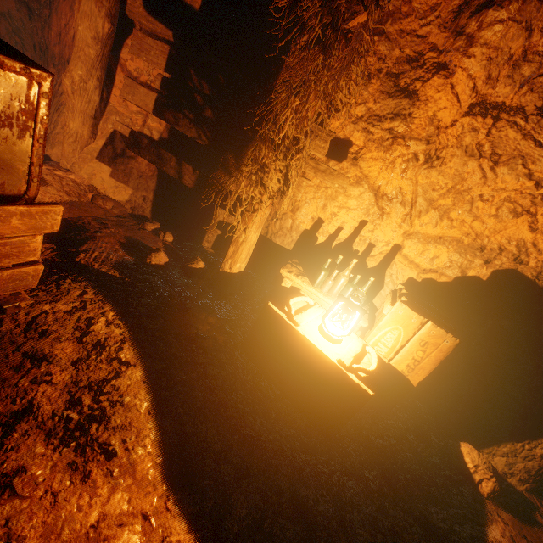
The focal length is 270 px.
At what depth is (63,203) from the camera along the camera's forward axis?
3125 mm

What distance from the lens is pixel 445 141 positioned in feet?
8.37

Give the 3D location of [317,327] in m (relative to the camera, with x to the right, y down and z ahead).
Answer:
(0.41, 0.50, 2.42)

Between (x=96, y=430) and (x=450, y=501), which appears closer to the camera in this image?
(x=96, y=430)

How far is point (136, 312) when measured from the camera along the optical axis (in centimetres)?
222

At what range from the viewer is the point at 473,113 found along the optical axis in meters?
2.39

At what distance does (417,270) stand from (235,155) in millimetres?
2371

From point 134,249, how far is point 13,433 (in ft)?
6.87

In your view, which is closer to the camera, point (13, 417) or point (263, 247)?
point (13, 417)

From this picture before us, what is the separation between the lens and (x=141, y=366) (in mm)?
1899

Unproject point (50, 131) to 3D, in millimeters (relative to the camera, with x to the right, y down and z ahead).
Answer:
(-3166, -2011, 3889)

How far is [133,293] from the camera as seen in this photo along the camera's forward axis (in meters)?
2.41

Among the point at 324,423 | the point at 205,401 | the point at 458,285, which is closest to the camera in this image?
the point at 205,401

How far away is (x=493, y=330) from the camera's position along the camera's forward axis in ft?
9.37

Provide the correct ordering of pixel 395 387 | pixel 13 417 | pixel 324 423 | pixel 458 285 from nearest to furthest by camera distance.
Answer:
pixel 13 417, pixel 324 423, pixel 395 387, pixel 458 285

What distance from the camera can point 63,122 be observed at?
3.78m

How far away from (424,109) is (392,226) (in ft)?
3.82

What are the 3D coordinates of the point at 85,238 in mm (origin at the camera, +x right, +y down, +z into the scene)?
(-1995, -350, 2908)

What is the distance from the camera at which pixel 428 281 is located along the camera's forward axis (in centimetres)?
310

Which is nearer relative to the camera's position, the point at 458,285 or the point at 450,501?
the point at 450,501

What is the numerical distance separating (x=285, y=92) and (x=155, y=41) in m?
1.87

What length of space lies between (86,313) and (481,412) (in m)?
3.82

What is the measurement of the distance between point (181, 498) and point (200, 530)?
182 millimetres
